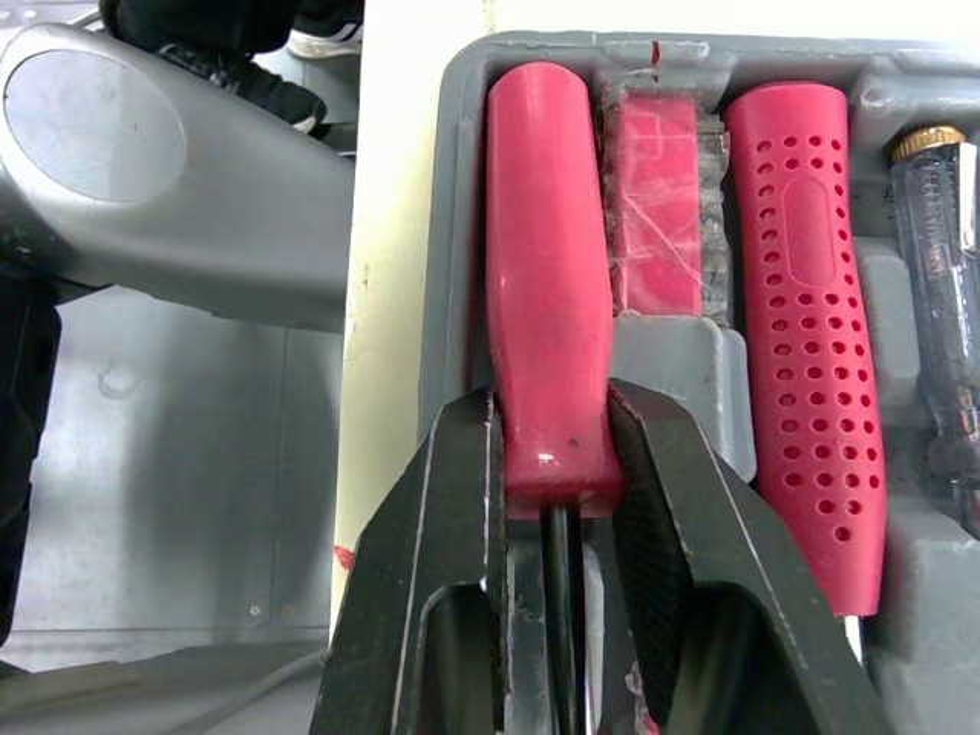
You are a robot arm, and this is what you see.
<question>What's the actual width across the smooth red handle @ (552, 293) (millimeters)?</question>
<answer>about 20 mm</answer>
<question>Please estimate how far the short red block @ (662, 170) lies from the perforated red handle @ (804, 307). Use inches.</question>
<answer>about 1.4 in</answer>
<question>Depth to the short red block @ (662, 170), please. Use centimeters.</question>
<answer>about 11.3 cm</answer>
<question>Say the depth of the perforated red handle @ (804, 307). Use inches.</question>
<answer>about 4.2 in</answer>
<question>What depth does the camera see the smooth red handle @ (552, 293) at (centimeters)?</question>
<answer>about 9.3 cm</answer>
